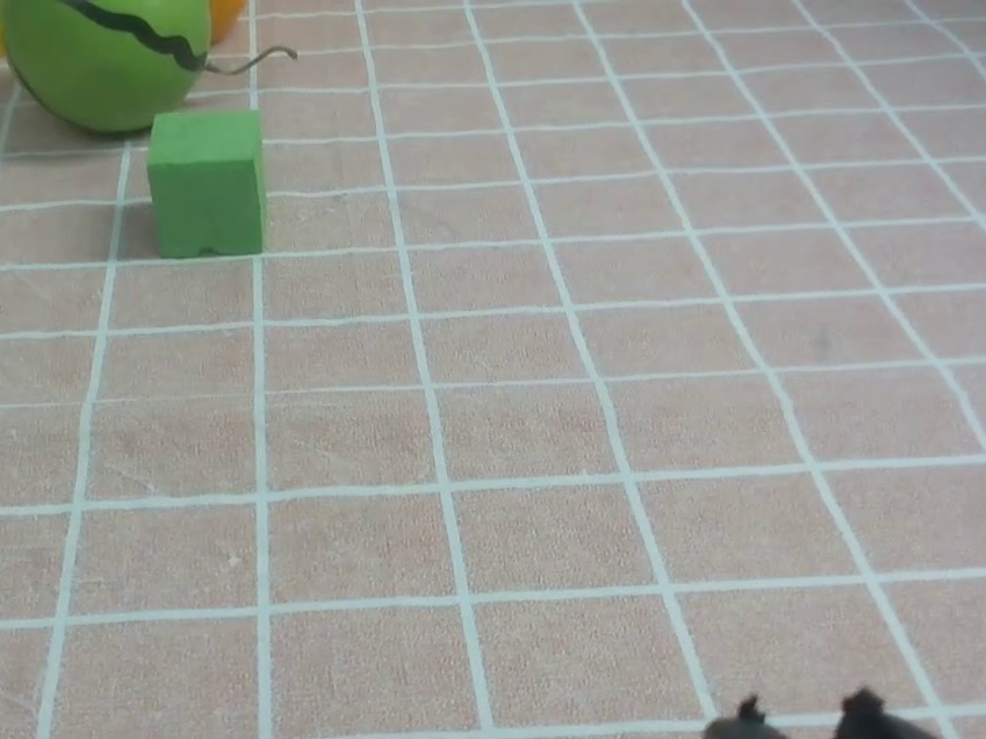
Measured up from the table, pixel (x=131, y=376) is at 0.0 cm.
